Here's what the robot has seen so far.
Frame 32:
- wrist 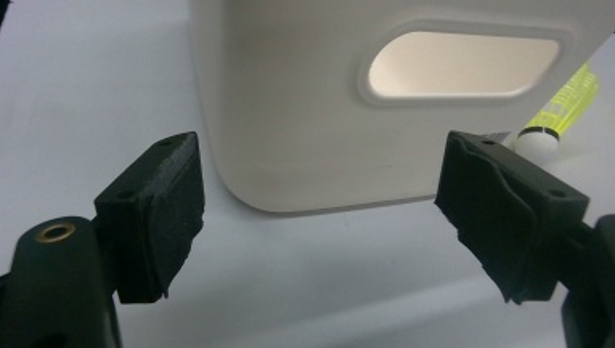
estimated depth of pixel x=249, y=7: 0.099 metres
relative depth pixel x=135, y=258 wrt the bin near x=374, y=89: -0.052 metres
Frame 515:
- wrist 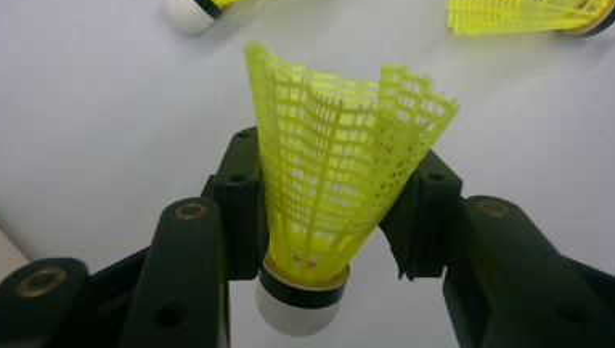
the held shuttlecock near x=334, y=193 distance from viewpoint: 0.081 metres
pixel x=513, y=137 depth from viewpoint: 0.187 metres
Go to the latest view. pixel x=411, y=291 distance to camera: 0.182 metres
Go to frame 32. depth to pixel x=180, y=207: 0.085 metres
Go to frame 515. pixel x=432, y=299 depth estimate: 0.182 metres
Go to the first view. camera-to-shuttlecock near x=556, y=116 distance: 0.267 metres
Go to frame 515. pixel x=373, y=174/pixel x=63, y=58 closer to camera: Pixel x=373, y=174
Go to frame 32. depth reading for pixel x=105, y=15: 0.286 metres
